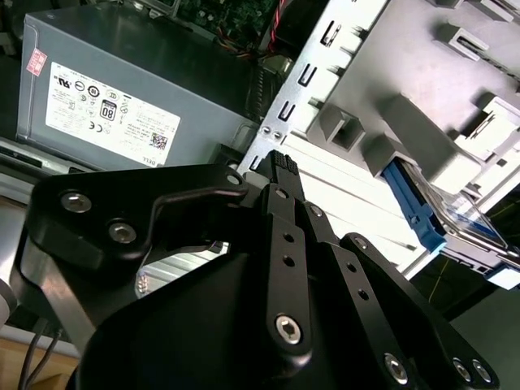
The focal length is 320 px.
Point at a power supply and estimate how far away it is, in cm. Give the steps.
Location: (123, 106)
Edge pixels: (21, 79), (252, 96)
Apparent size = √((252 - 21)² + (96 - 79)²) = 232 px
Physical size ≈ 14.3 cm
Depth = focal length · physical size / apparent size = 320 · 14.3 / 232 = 19.7 cm
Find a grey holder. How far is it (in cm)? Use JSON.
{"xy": [406, 122], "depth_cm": 30.7}
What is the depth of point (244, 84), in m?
0.25
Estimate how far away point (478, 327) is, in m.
1.70
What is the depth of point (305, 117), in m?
0.36
